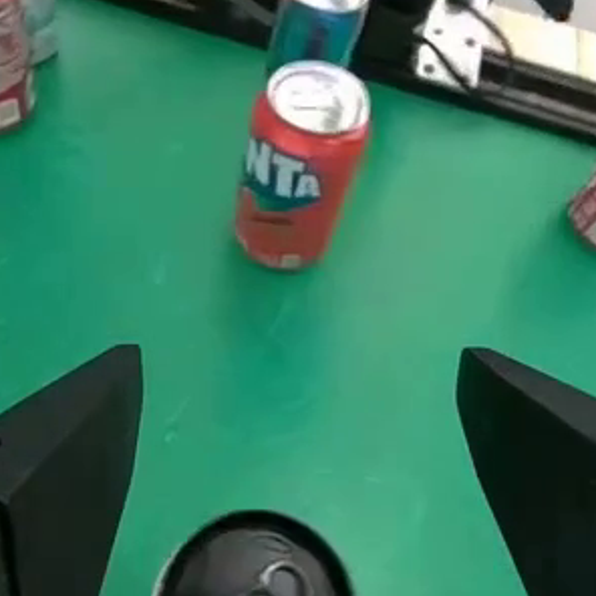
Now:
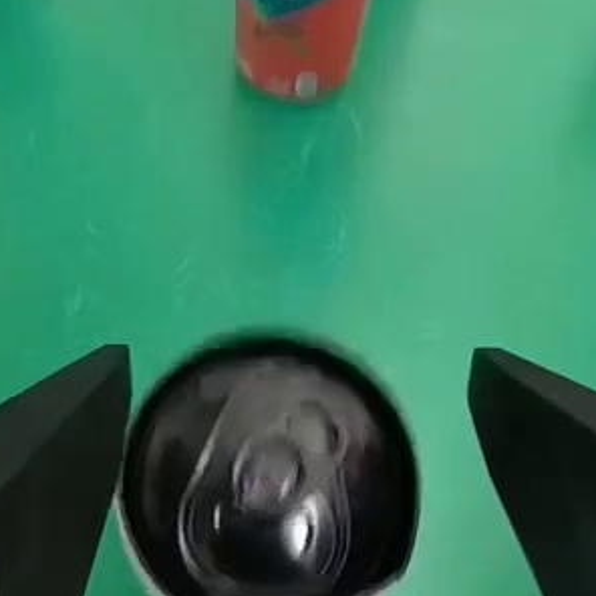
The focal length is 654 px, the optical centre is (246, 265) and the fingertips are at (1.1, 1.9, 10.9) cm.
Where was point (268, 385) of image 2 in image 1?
[256, 547]
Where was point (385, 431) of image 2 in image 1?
[336, 592]
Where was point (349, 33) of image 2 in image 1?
[328, 228]
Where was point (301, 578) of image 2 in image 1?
out of view
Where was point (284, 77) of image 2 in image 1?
[273, 253]
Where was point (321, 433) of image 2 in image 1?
[293, 587]
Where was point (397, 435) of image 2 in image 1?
out of view
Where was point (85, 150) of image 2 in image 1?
[99, 295]
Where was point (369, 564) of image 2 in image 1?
out of view
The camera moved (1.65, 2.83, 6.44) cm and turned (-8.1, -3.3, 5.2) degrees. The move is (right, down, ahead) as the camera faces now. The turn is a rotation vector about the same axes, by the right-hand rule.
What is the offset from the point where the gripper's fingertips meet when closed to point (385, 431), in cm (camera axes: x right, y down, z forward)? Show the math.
Match in image 1: (336, 592)
Lens distortion: small
Corrected for the turn = (336, 592) rotated by (8.1, 3.3, -5.2) degrees = (392, 476)
Parallax in y = 476 - 431 = 45 px
Pixels from centre = 476 - 265 = 211 px
Depth = (focal length * move down - pixels from centre * move ahead) / parallax = (654 * 2.83 - 211 * 6.44) / 45 = (1850.82 - 1358.84) / 45 = 491.98 / 45 = 10.9 cm
Right of the camera = (x - centre x) * depth / focal length = (385 - 246) * 10.9 / 654 = 2.3 cm
Down from the camera = (y - centre y) * depth / focal length = (431 - 265) * 10.9 / 654 = 2.8 cm
Offset = (right, down, depth) - fingertips = (2.3, 2.8, 10.9) - (1.1, 1.9, 10.9) = (1.2, 0.9, 0.0) cm
Between the fingers? yes
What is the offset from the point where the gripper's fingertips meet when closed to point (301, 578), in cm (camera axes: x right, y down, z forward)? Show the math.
Match in image 1: out of view, so can't triangulate
Depth ~ 10.4 cm
Right of the camera = (x - centre x) * depth / focal length = (301 - 246) * 10.4 / 654 = 0.9 cm
Down from the camera = (y - centre y) * depth / focal length = (578 - 265) * 10.4 / 654 = 5.0 cm
Offset = (right, down, depth) - fingertips = (0.9, 5.0, 10.4) - (1.1, 1.9, 10.9) = (-0.2, 3.1, -0.5) cm
Between the fingers? no
